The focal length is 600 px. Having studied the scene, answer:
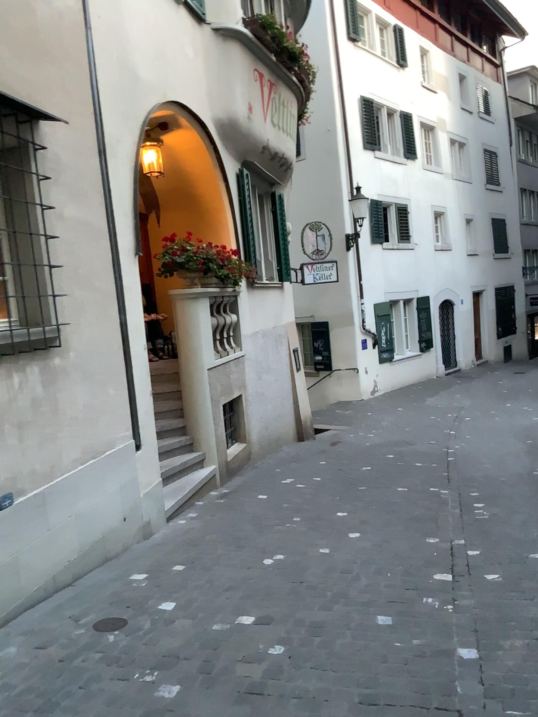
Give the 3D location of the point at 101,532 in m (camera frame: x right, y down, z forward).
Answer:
(-1.20, 1.31, 4.30)

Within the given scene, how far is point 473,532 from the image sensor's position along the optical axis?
4660mm

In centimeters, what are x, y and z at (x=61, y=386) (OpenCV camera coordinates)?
(-135, 24, 391)

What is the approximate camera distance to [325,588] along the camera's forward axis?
11.9ft

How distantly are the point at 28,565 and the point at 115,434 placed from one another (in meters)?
1.32

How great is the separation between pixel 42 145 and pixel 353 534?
11.9 feet

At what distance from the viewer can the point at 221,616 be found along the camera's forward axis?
327cm

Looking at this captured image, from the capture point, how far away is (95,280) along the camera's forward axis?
14.7 feet

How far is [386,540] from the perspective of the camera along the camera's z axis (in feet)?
15.0

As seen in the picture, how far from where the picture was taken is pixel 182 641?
9.82 feet

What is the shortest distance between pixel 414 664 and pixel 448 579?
1.10 meters

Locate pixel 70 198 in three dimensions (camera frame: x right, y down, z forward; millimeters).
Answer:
(-1387, -1065, 4191)

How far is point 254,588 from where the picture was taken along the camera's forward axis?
12.0 feet

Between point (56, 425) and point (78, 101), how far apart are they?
2324 millimetres

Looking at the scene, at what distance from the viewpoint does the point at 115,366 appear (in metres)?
4.72

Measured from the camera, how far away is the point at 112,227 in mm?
4793

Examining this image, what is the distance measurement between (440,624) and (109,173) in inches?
154

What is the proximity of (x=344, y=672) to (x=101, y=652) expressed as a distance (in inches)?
46.5
